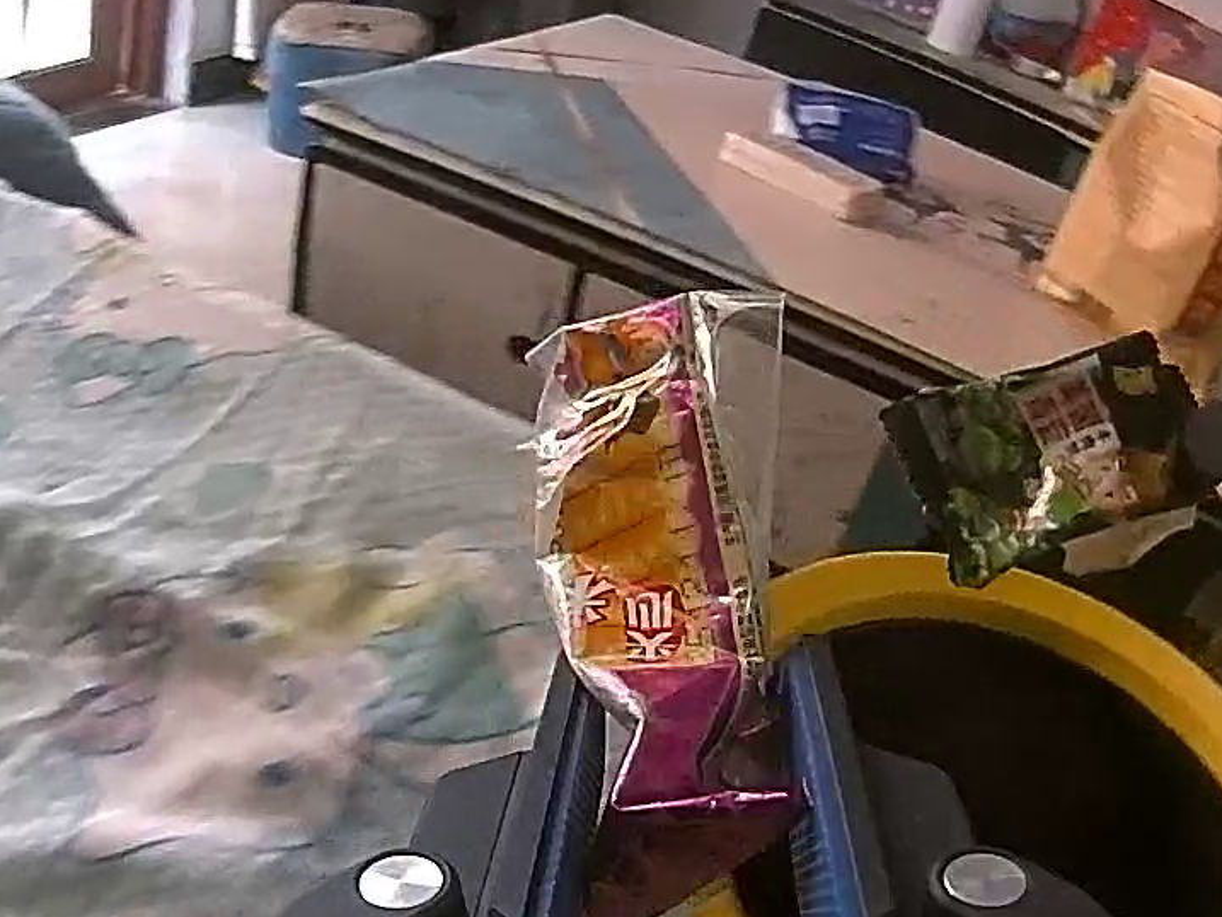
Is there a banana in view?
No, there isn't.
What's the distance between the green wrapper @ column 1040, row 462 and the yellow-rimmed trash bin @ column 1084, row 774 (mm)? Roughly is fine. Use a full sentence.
In the real scene, the green wrapper @ column 1040, row 462 and the yellow-rimmed trash bin @ column 1084, row 774 are separated by 244 mm, point to point.
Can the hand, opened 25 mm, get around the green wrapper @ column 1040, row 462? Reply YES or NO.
NO.
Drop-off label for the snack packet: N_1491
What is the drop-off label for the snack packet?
The drop-off label for the snack packet is N_1491.
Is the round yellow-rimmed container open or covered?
It is open at the top.
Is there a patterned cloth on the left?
Yes, a cloth with a colourful print is on the left.
